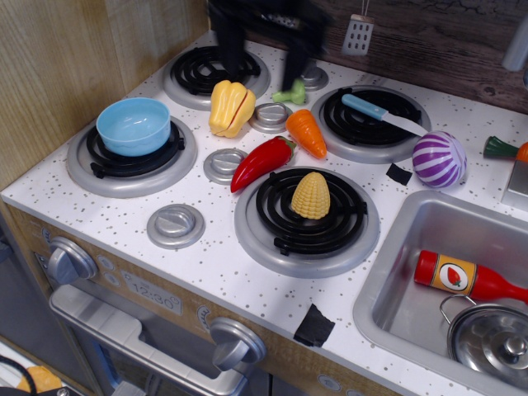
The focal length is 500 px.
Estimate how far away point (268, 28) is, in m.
0.381
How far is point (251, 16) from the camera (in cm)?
38.7
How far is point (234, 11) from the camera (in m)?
0.389
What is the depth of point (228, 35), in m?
0.391
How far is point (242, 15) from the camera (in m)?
0.387
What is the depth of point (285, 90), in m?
0.403
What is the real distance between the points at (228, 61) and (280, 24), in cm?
5.4
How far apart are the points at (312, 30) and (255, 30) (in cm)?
4.6
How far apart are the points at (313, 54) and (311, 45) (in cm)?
0.7
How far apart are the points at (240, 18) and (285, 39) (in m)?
0.040
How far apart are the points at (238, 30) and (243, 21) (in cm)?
1.6
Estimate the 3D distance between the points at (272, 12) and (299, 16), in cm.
2.0
